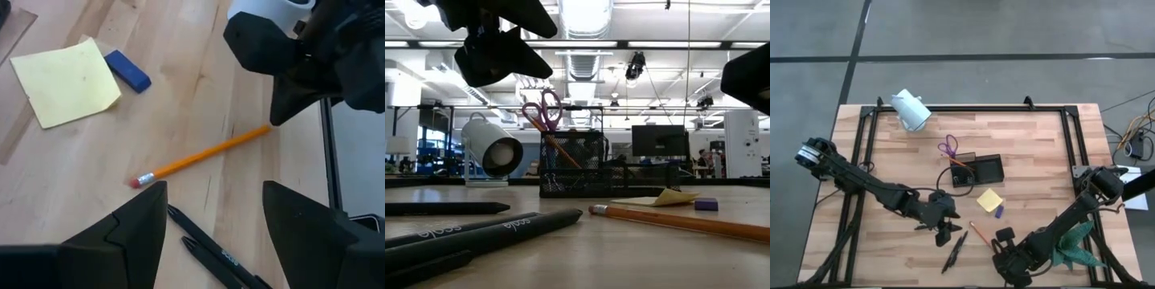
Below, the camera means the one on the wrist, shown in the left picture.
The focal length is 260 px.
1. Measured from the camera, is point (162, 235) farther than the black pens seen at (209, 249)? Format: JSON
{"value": false}
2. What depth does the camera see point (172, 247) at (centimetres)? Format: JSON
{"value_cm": 21.5}
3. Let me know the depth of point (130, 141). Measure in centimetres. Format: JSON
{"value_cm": 24.2}
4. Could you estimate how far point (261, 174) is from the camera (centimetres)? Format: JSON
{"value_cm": 28.2}
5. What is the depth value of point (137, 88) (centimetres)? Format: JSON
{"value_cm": 26.3}
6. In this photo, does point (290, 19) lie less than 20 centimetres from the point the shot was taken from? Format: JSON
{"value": false}
